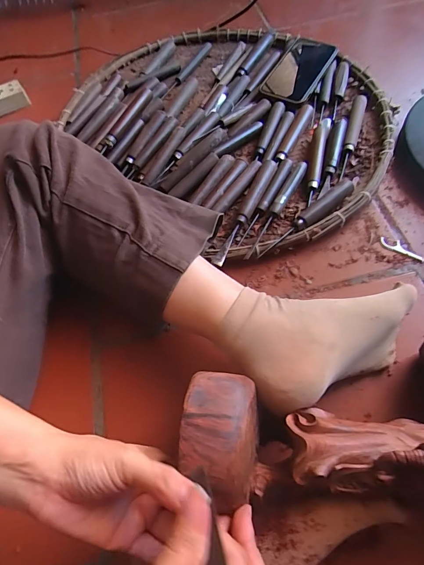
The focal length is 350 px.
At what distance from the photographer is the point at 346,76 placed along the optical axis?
1.958 feet

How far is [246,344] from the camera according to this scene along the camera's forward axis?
0.997 feet

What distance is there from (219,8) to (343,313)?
0.99 m

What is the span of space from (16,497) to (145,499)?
8.9cm

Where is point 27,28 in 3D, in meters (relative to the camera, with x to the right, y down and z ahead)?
(-0.457, -0.630, 0.863)

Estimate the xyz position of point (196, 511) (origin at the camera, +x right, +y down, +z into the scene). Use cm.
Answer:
(-0.9, 13.2, 20.1)

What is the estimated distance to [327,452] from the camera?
0.25 meters

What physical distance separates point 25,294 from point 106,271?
82mm

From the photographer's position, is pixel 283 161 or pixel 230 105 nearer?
pixel 283 161

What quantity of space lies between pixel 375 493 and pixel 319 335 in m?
0.12

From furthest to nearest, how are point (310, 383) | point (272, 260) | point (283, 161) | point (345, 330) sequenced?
point (283, 161), point (272, 260), point (345, 330), point (310, 383)

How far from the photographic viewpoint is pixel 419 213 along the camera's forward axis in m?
0.46

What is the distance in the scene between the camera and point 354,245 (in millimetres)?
453

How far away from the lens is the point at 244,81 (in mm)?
618

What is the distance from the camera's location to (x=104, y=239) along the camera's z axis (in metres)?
0.36

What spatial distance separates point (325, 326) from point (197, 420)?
144 millimetres

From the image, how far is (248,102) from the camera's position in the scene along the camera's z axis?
0.58 meters

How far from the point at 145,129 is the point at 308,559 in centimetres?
57.0

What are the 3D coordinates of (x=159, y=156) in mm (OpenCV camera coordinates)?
(-78, -188, 520)

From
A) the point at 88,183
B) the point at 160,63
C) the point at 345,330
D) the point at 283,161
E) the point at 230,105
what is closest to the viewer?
the point at 345,330

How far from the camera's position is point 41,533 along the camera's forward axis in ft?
1.08

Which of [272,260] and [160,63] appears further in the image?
[160,63]

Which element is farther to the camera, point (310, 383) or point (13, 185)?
point (13, 185)
